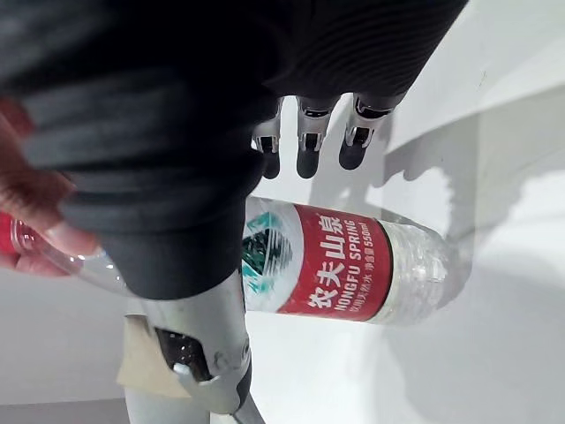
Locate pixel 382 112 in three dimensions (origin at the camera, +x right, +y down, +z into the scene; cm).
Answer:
(4.8, -4.8, 11.9)

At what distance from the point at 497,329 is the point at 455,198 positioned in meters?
0.06

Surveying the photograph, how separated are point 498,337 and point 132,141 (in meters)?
0.14

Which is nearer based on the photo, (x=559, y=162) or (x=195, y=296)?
(x=195, y=296)

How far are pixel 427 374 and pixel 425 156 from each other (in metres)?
0.12

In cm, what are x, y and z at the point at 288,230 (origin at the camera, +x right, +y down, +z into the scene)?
(0.5, 0.4, 11.1)

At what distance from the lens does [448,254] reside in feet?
0.43

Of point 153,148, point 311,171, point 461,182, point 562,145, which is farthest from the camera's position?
point 311,171

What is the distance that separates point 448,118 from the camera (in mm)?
142

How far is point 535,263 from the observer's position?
100 millimetres

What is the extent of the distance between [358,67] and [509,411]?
0.447 ft

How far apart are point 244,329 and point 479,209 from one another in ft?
0.38

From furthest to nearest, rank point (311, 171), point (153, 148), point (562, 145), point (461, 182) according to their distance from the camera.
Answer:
point (311, 171)
point (461, 182)
point (562, 145)
point (153, 148)

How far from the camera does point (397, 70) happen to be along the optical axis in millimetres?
75

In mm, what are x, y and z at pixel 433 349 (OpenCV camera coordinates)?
(78, 63, 130)

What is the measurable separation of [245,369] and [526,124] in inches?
5.73

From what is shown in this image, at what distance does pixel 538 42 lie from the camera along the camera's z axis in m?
0.11

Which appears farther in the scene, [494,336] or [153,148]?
[494,336]

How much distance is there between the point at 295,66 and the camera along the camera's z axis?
0.210ft

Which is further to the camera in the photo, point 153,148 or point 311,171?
point 311,171

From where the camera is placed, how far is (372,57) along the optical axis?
0.07 metres

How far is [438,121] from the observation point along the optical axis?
147mm

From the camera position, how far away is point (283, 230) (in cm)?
11.0
